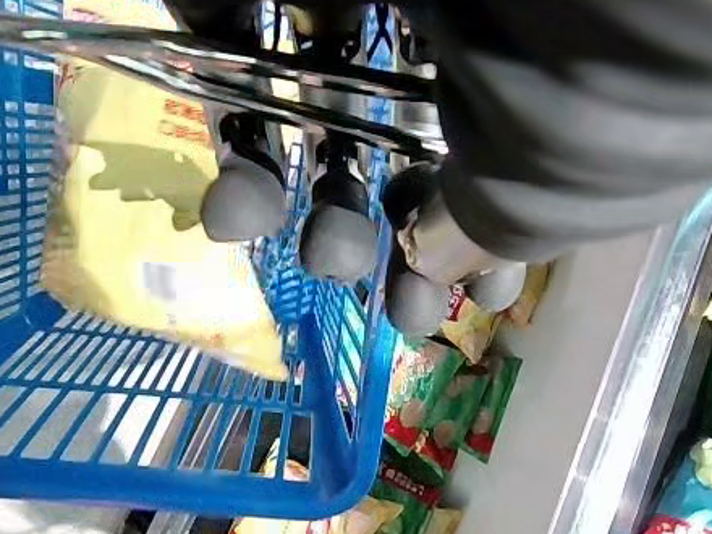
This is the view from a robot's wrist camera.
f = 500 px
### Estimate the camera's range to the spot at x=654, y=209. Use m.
The camera is 0.069 m from the spot at x=654, y=209.

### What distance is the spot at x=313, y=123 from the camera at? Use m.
Estimated at 0.117 m.

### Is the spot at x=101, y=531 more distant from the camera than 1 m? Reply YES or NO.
NO

